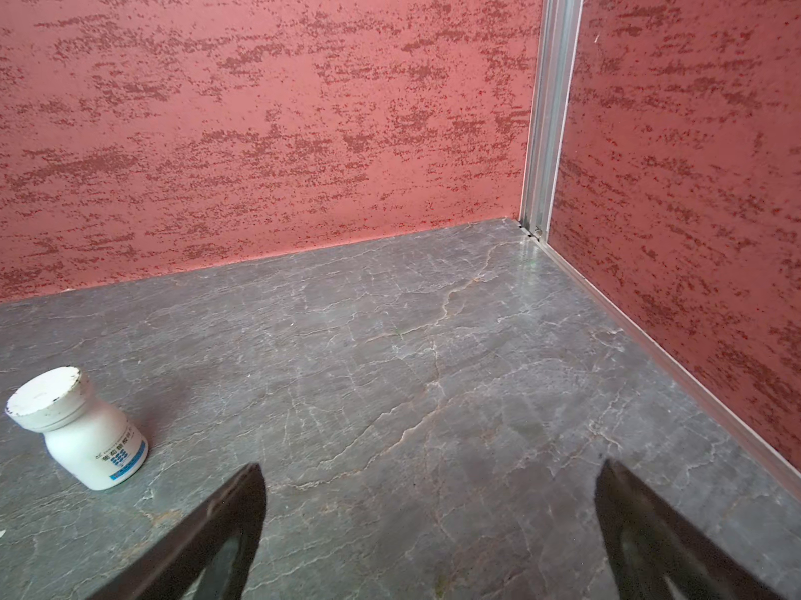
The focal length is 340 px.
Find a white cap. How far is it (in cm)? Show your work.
Pixel: (55, 394)
Endpoints: (35, 377), (65, 423)
Apparent span = √((65 - 35)² + (423 - 377)²) = 55 px
True span ≈ 3.2 cm
Distance from the camera = focal length · true span / apparent span = 340 · 3.2 / 55 = 19.8 cm
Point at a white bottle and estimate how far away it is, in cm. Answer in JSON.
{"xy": [98, 446], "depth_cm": 20.2}
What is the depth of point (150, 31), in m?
0.320
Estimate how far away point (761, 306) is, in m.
0.251
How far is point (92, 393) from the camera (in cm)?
20.0
